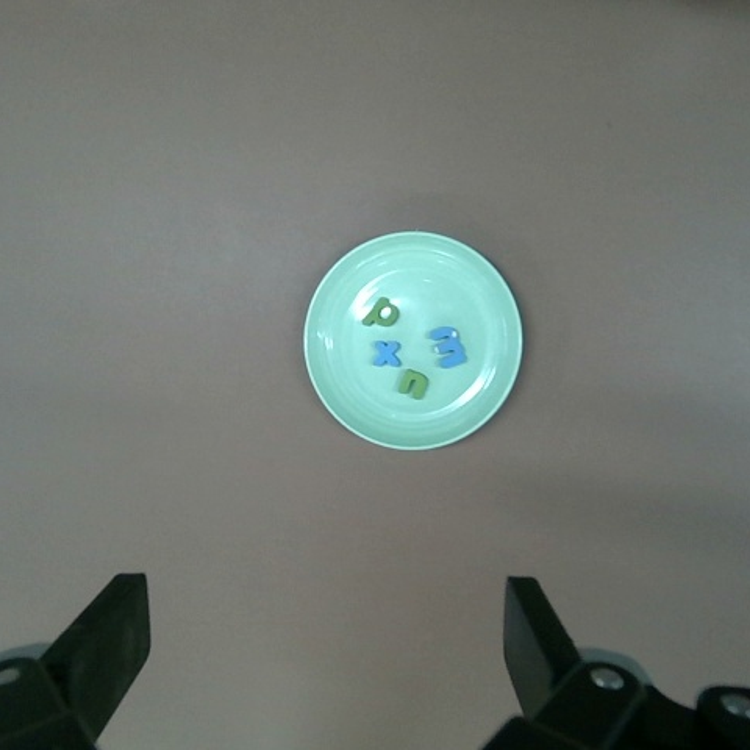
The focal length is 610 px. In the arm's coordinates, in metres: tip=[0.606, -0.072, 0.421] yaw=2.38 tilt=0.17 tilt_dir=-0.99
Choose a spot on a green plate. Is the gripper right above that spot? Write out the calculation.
Green plate: pixel (405, 425)
Going straight down, the gripper lands at: (427, 424)
Offset right in the picture ~ -0.021 m
Offset up in the picture ~ -0.002 m
Picture right, in the arm's axes = (cos(yaw), sin(yaw)) = (cos(2.38), sin(2.38)) = (-0.724, 0.690)
Picture up, in the arm's axes = (-sin(yaw), cos(yaw)) = (-0.690, -0.724)
Move = offset right * picture right + offset up * picture up = -0.021 * (-0.724, 0.690) + (-0.002) * (-0.690, -0.724) = (0.017, -0.013) m
New position = tip + move = (0.606, -0.072) + (0.017, -0.013) = (0.623, -0.085) m
Length of the move = sqrt(0.017**2 + (-0.013)**2) = 0.021 m
Lined up (within 0.02 m)? 0.021 >= 0.02, so no
